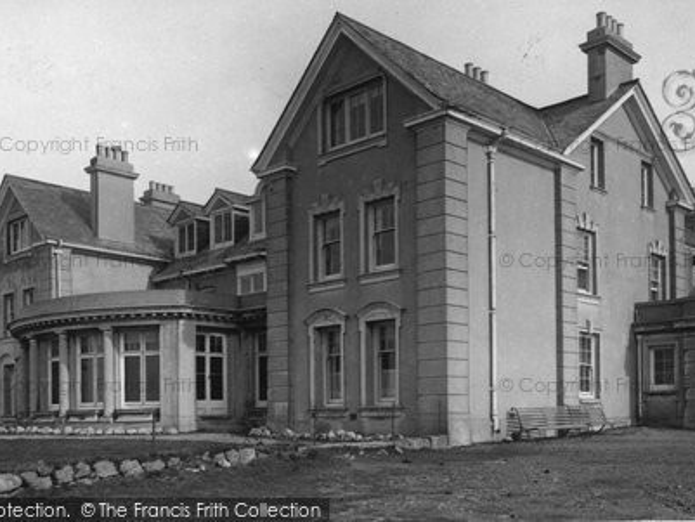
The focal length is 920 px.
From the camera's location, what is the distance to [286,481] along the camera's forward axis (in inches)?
571

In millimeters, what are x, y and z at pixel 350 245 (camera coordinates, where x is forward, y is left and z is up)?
(23025, -89, 390)

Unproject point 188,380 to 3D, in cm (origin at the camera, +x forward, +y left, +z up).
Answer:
(2791, 480, -360)

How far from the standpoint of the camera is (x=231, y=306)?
29.2 m

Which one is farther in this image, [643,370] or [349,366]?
[643,370]

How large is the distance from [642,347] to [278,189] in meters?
12.4

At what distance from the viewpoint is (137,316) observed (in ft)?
91.9

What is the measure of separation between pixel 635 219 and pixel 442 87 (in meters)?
9.84

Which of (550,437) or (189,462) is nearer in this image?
(189,462)

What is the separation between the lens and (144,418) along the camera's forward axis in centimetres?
2801

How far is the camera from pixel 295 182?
81.6 ft

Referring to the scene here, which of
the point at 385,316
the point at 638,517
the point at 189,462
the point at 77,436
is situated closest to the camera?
the point at 638,517

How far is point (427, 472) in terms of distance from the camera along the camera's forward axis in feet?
50.7

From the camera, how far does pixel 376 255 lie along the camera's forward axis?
74.1 ft

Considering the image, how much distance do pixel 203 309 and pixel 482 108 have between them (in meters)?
10.8

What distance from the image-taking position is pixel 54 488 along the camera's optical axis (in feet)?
43.8

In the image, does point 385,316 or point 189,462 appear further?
point 385,316

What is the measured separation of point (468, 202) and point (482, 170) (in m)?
1.10

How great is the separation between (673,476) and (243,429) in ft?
54.1

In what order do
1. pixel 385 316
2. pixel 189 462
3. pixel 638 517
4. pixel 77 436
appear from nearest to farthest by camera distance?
1. pixel 638 517
2. pixel 189 462
3. pixel 385 316
4. pixel 77 436

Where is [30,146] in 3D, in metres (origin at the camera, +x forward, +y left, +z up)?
(21.57, 7.34, 2.65)

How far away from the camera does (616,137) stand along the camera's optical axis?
2827 centimetres

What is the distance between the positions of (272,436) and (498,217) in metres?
7.99
